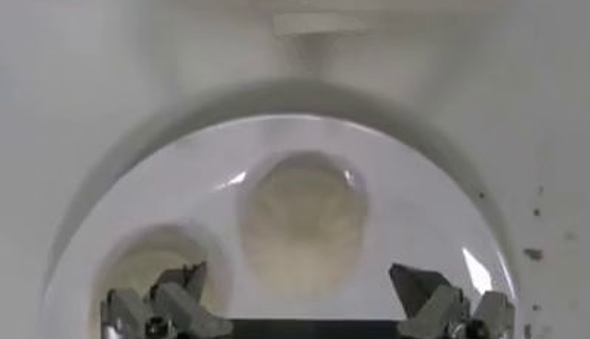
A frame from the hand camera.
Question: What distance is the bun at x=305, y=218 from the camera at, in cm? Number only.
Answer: 31.9

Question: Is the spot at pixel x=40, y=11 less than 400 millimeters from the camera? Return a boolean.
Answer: true

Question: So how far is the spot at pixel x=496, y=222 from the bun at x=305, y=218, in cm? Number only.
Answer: 13.5

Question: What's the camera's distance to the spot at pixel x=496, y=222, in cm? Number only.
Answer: 34.4

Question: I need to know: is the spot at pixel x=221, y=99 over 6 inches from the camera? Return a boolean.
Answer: true

